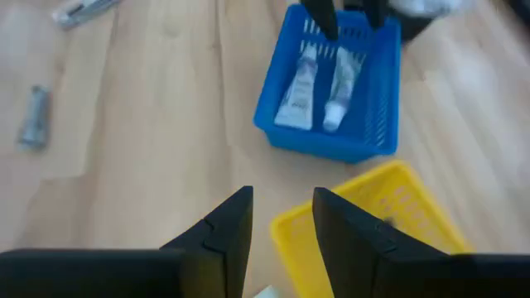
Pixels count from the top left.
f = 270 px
The blue bin at column 365, row 136 lies roughly 18.1 cm from the fingertips.
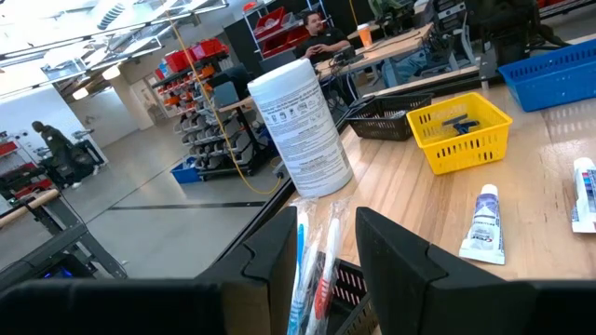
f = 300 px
The toothbrush at column 323, row 294 lies roughly 17.3 cm from the fingertips.
